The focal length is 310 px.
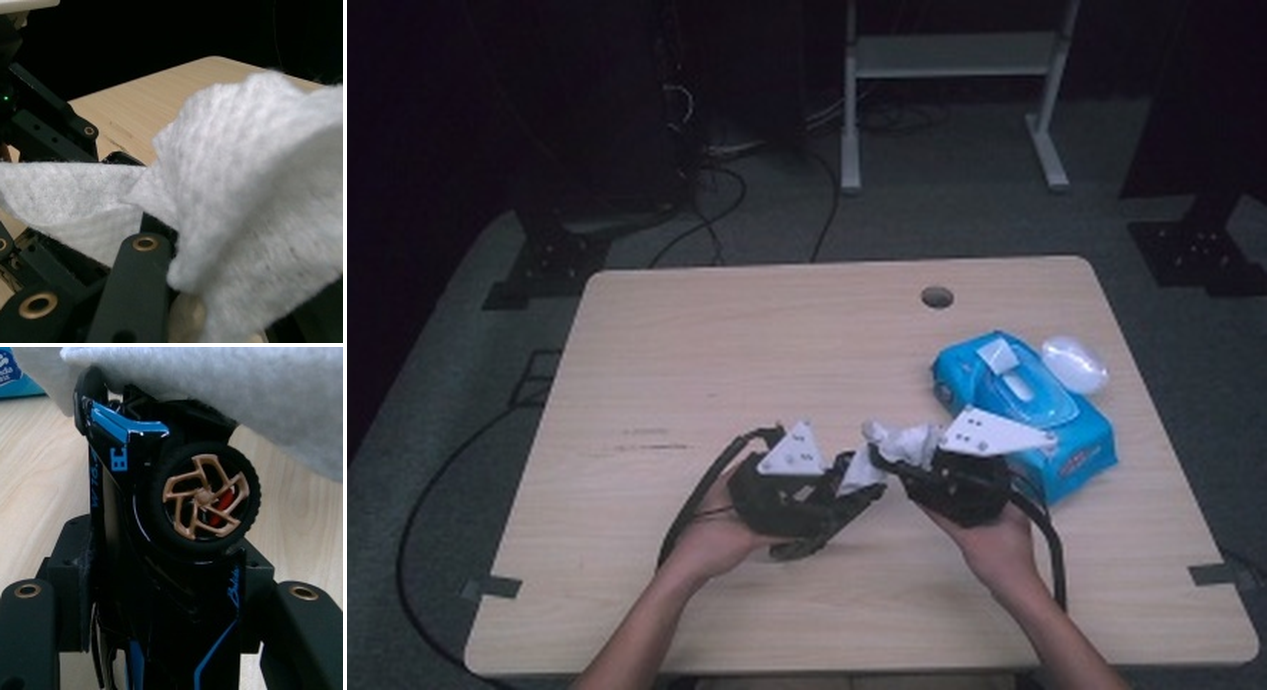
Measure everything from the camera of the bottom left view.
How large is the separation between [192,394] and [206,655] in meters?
0.06

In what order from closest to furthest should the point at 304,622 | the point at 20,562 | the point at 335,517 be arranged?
the point at 304,622 → the point at 20,562 → the point at 335,517

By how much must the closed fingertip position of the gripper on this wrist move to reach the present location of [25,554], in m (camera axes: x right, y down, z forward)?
(-0.079, 0.015, 0.063)

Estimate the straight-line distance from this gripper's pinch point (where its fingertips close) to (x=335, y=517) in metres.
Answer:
0.16

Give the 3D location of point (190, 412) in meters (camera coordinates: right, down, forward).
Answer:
(0.004, -0.025, 0.074)

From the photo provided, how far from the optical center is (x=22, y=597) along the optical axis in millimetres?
64

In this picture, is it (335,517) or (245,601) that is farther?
(335,517)

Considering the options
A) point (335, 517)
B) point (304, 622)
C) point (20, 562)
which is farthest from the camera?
point (335, 517)

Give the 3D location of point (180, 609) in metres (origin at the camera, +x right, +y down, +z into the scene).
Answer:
(0.002, 0.021, 0.072)

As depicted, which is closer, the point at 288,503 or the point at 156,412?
the point at 156,412

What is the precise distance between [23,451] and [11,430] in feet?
0.09

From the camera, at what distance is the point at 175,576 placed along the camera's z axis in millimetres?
71

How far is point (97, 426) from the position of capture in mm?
71

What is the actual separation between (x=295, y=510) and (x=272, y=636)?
0.524 feet

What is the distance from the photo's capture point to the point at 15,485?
203 mm

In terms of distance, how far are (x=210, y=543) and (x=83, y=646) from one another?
0.04 meters

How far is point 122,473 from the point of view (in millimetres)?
69

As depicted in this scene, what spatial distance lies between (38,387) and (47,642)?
0.819ft

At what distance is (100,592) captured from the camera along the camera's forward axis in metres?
0.08

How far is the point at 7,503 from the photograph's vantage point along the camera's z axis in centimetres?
19.4

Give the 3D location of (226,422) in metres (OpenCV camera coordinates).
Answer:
(0.012, -0.022, 0.075)

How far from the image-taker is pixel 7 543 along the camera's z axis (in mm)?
179

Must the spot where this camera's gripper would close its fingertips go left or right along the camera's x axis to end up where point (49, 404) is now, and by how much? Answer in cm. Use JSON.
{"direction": "left", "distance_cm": 9.4}

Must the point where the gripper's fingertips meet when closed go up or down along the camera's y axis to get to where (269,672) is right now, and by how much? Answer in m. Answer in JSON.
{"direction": "down", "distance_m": 0.028}

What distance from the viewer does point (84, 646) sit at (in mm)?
74

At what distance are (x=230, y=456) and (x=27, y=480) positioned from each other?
0.582 feet

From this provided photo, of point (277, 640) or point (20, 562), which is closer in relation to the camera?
point (277, 640)
